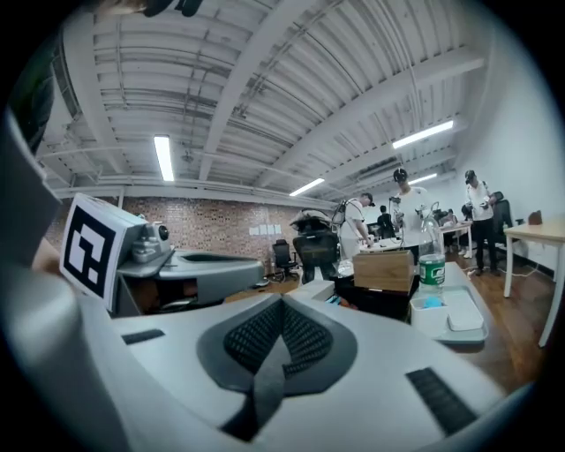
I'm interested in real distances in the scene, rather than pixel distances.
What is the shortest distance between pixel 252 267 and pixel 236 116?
7.780 ft

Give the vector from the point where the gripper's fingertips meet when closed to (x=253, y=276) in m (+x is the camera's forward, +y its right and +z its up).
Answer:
(0.013, -0.020, 0.003)

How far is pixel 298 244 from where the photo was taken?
4.930ft

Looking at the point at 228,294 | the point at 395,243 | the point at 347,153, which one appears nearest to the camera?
the point at 228,294

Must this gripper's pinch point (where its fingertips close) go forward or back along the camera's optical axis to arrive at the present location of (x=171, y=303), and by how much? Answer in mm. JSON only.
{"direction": "back", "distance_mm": 36}

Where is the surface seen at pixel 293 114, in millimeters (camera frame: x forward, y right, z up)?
(1769, 179, 1757)

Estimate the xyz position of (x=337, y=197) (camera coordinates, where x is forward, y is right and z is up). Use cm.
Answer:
(480.2, 210.8, 102.5)

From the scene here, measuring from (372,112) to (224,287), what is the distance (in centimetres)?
249.1

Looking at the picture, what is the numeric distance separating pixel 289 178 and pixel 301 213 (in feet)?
9.126

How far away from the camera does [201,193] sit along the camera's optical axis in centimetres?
307.7

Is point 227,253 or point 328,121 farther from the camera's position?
point 227,253

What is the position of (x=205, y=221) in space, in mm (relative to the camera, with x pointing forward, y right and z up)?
(3121, -1968, 77)

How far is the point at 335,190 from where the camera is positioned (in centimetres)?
459.3

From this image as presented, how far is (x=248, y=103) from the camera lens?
4.794 feet

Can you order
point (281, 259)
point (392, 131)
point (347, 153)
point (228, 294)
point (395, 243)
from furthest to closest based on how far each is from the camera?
point (281, 259) → point (347, 153) → point (392, 131) → point (395, 243) → point (228, 294)

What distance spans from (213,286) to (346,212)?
6.487 feet

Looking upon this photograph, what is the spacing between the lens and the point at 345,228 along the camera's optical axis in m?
1.840

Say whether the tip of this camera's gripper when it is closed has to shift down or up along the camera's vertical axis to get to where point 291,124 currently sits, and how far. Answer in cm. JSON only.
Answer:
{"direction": "up", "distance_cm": 177.3}

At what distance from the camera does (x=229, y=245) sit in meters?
3.408

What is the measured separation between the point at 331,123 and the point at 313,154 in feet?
3.528

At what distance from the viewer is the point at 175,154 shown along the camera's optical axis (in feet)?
6.838

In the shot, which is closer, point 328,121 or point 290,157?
point 328,121

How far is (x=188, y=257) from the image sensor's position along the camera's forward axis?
0.130 meters

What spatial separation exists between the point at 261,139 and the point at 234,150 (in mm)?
618

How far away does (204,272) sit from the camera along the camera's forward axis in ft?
0.292

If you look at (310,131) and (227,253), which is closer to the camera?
(310,131)

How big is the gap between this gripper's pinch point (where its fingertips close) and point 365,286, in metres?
0.443
